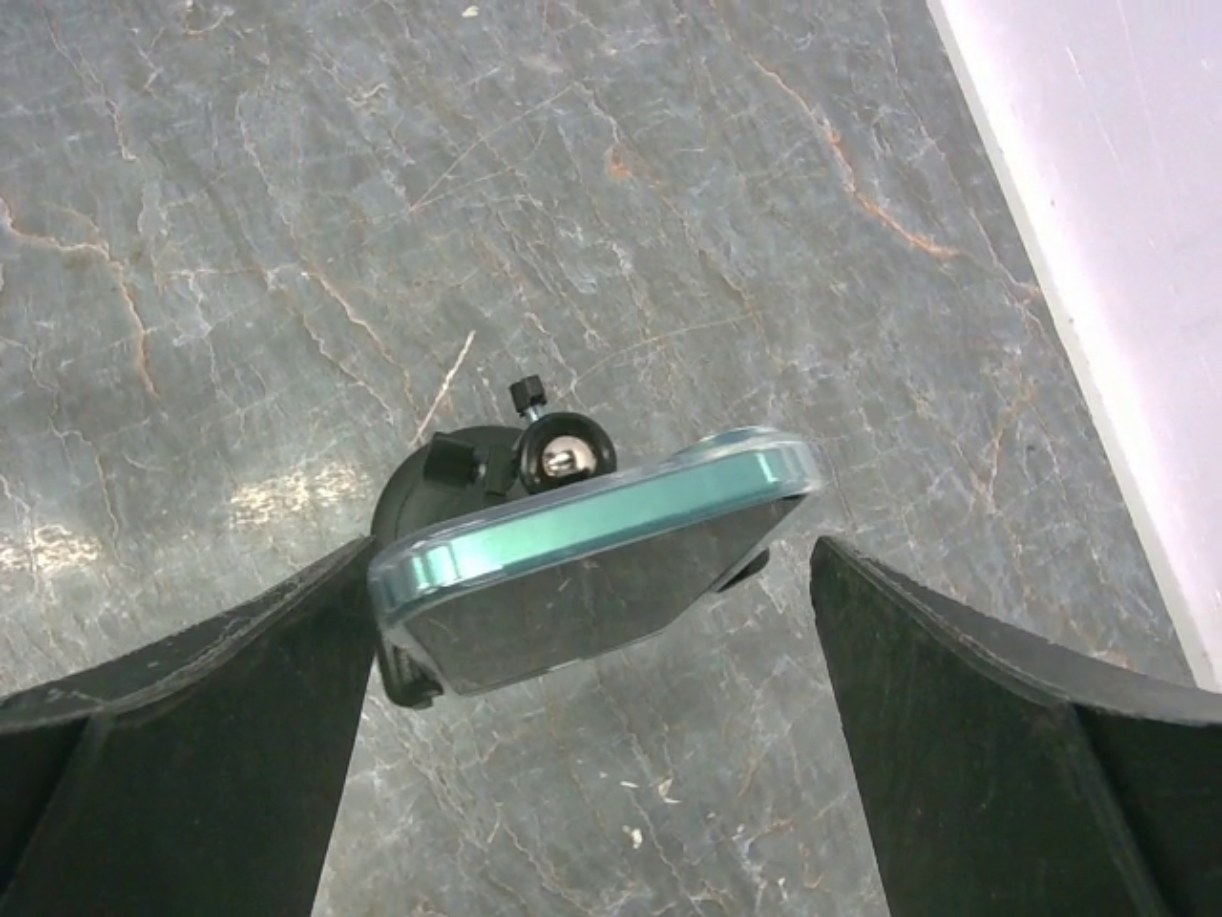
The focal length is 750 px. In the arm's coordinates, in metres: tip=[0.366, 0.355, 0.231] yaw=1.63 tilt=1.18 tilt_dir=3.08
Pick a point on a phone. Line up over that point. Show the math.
Phone: at (659, 539)
Going straight down, the gripper lands at: (598, 564)
Gap right in the image ~ 0.002 m
Gap up in the image ~ 0.000 m
Image right, in the arm's axes = (cos(yaw), sin(yaw)) = (cos(1.63), sin(1.63)) = (-0.059, 0.998)
Image up, in the arm's axes = (-sin(yaw), cos(yaw)) = (-0.998, -0.059)
Move = gap right * image right + gap up * image up = 0.002 * (-0.059, 0.998) + 0.000 * (-0.998, -0.059) = (0.000, 0.002) m
New position = tip + move = (0.366, 0.355) + (0.000, 0.002) = (0.366, 0.357) m
Distance to move = sqrt(0.000**2 + 0.002**2) = 0.002 m
Lined up before the move (within 0.02 m)? 0.002 < 0.02, so yes
